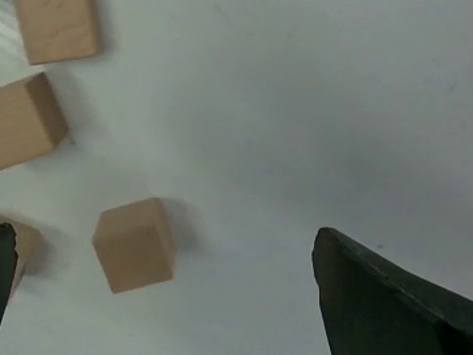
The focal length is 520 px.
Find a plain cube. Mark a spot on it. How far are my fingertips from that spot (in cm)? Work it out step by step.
Where the fingertips would meet: at (163, 238), depth ~ 14.9 cm
Plain cube: at (16, 122), depth ~ 21.2 cm
Forward = object depth - fingertip depth = 21.2 - 14.9 = 6.3 cm
Right of the fingertips ~ -6.2 cm
Down from the fingertips ~ -3.9 cm
Total distance = sqrt(forward**2 + right**2 + down**2) = sqrt(6.3**2 + (-6.2)**2 + (-3.9)**2) = 9.7 cm
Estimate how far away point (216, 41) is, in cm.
22.8
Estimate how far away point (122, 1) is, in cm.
22.2
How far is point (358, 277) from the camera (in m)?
0.11
